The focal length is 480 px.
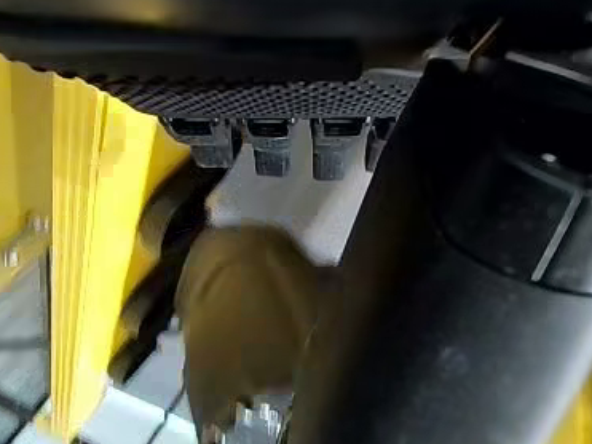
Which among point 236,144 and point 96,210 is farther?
point 96,210

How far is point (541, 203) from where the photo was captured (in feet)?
0.203

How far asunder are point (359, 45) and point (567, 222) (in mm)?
36

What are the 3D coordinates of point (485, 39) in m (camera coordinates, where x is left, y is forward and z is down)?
(-0.024, 0.060, -0.023)

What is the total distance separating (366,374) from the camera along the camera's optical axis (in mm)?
79

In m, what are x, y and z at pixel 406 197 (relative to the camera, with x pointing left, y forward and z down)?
(-0.016, 0.069, -0.004)

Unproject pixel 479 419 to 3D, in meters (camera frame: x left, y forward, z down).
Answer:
(-0.029, 0.075, 0.031)

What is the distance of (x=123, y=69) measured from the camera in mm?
75

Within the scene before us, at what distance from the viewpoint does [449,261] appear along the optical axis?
0.067 metres

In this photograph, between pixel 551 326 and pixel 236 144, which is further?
pixel 236 144

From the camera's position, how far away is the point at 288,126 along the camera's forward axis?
11.3cm

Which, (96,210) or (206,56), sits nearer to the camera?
(206,56)

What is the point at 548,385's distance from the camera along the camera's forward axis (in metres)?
0.074

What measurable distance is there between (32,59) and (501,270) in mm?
75

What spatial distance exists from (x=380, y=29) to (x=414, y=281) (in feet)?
0.115

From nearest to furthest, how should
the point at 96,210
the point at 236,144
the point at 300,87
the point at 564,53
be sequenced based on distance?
the point at 564,53
the point at 300,87
the point at 236,144
the point at 96,210

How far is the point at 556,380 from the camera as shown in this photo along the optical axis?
7.4 centimetres

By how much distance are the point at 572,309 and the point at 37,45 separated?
83 mm

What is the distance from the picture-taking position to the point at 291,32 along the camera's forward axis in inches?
2.51

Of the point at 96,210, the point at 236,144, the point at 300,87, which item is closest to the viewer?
the point at 300,87

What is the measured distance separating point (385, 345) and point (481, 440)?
0.021 m

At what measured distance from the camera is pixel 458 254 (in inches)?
2.62

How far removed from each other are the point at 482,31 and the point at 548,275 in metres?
0.034
